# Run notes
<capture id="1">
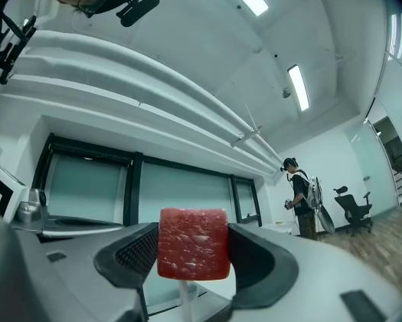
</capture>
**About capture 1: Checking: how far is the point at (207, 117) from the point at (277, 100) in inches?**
96.4in.

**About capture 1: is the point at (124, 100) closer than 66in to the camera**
Yes.

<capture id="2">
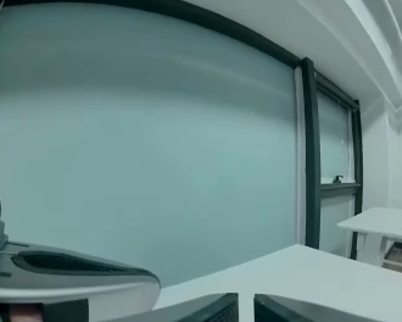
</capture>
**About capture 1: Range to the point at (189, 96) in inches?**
33.9in.

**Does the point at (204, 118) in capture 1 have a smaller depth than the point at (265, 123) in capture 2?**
No.

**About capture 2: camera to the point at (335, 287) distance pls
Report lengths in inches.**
9.5in.

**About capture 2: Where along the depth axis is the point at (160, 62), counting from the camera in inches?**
29.9in.

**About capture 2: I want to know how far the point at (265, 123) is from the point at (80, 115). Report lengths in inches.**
32.7in.

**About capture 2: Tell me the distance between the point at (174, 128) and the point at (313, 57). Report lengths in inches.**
40.7in.

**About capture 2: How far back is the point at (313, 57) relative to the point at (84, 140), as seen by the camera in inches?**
16.6in.

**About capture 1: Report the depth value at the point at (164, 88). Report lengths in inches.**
36.0in.

